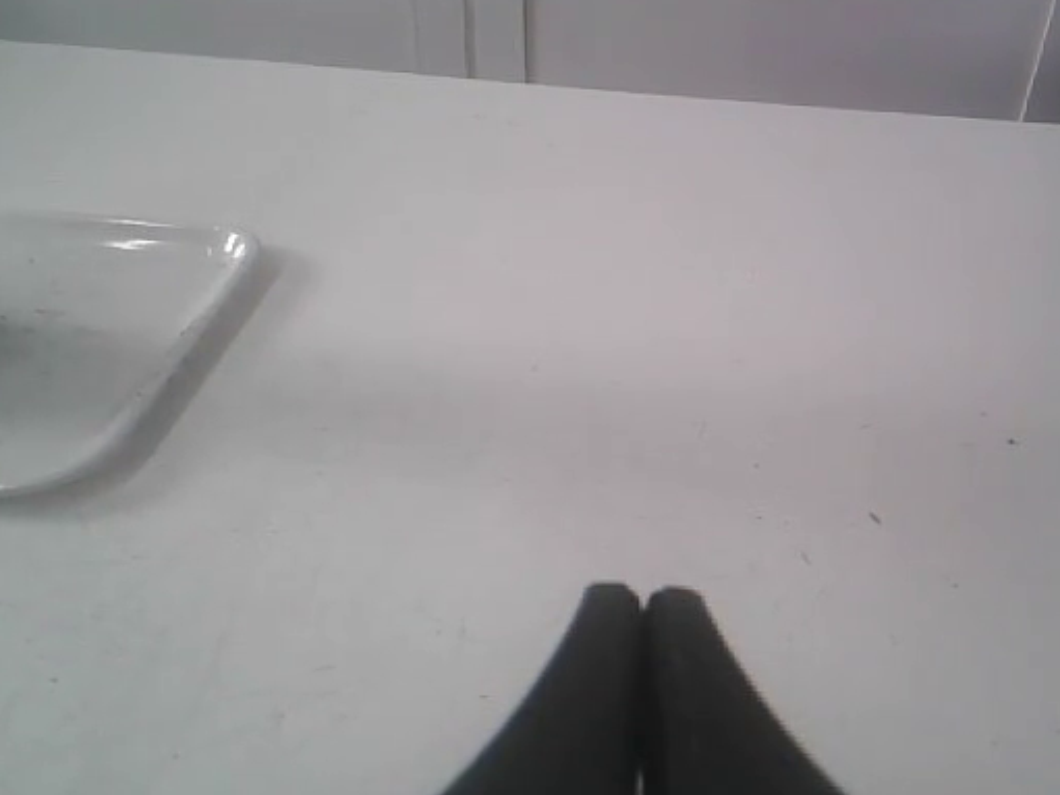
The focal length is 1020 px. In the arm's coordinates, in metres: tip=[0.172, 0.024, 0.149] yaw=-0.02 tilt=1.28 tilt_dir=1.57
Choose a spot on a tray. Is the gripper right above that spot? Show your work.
Tray: at (127, 333)
Where the gripper would land: below the picture
Offset right in the picture ~ -0.219 m
Offset up in the picture ~ 0.287 m
Picture right, in the arm's axes = (cos(yaw), sin(yaw)) = (cos(-0.02), sin(-0.02)) = (1.000, -0.020)
Picture up, in the arm's axes = (-sin(yaw), cos(yaw)) = (0.020, 1.000)
Move = offset right * picture right + offset up * picture up = -0.219 * (1.000, -0.020) + 0.287 * (0.020, 1.000) = (-0.213, 0.291) m
Target = tip + move = (0.172, 0.024) + (-0.213, 0.291) = (-0.041, 0.315) m
Length of the move = sqrt((-0.213)**2 + 0.291**2) = 0.361 m
Lined up (within 0.02 m)? 0.361 >= 0.02, so no
